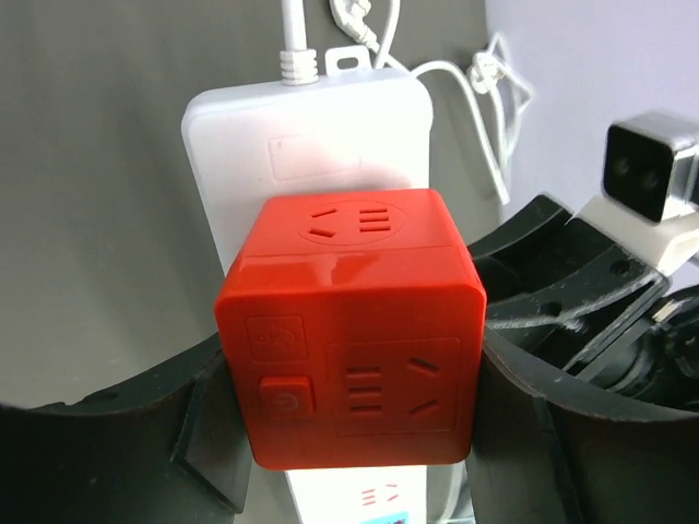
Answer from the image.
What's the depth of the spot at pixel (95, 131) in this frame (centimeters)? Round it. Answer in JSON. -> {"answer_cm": 21}
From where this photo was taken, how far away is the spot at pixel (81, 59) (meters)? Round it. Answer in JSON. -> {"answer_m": 0.21}
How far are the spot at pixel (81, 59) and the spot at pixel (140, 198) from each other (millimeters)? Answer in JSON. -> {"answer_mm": 71}
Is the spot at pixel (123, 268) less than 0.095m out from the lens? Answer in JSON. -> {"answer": false}
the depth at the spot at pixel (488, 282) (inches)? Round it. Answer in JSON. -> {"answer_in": 9}
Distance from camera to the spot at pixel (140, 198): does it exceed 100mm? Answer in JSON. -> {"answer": true}
